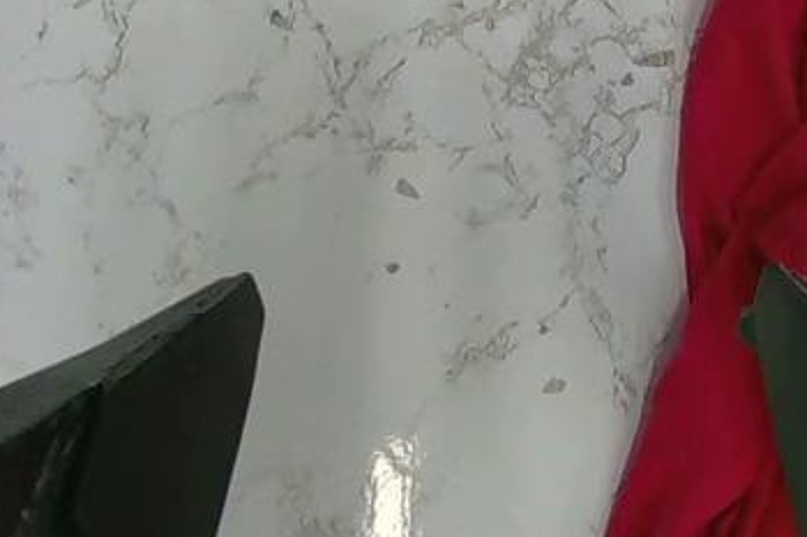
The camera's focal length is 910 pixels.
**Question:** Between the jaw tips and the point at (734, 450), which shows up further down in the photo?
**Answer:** The point at (734, 450).

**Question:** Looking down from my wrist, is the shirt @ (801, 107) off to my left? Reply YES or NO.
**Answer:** NO

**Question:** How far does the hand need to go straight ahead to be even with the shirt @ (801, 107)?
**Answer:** Approximately 24.2 cm.

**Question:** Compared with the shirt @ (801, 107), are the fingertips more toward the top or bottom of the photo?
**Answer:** Bottom.

